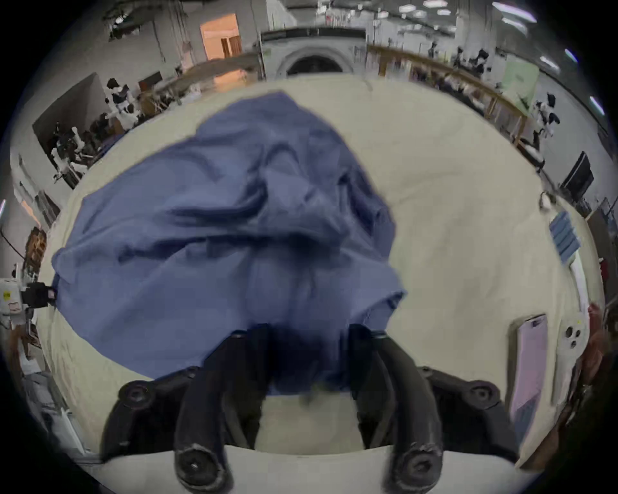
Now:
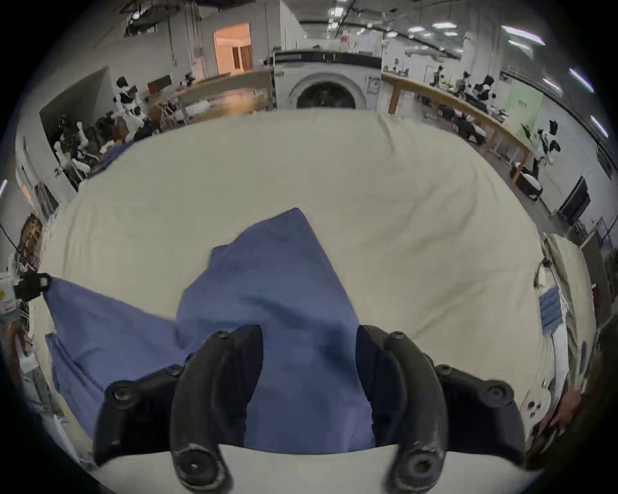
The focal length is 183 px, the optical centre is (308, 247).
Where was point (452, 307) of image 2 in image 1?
[444, 195]
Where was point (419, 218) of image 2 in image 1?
[397, 130]
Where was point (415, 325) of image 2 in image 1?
[402, 202]
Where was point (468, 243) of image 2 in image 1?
[455, 153]
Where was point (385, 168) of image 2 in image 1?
[363, 102]
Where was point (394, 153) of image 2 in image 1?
[374, 95]
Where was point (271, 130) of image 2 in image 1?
[258, 91]
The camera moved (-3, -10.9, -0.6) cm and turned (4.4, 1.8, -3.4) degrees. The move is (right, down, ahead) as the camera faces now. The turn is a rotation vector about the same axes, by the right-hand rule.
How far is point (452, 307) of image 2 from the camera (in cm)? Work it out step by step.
In image 1: (444, 195)
Lens distortion: too large to triangulate
Estimated depth ≈ 17.1 cm
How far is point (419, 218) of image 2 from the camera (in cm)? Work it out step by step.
In image 1: (397, 130)
Lens distortion: too large to triangulate
Estimated depth ≈ 24.3 cm
